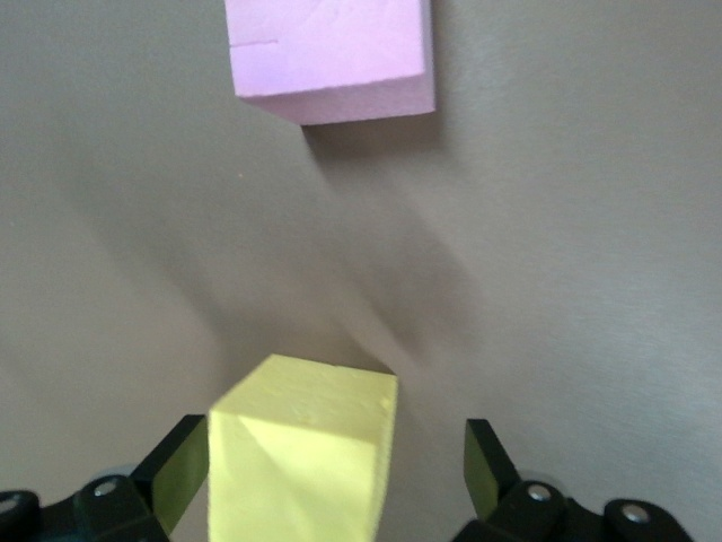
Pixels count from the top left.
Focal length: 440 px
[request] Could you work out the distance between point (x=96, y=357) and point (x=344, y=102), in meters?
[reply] Roughly 0.199 m in a straight line.
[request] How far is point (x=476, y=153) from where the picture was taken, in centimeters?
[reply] Estimated at 18.1 cm.
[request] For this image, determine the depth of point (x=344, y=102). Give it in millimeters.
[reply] Somewhere near 151 mm.
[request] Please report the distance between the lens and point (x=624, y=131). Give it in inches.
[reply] Estimated at 6.6 in.
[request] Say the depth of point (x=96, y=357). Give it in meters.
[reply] Close to 0.241 m.
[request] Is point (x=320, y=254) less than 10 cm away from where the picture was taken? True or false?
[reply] false
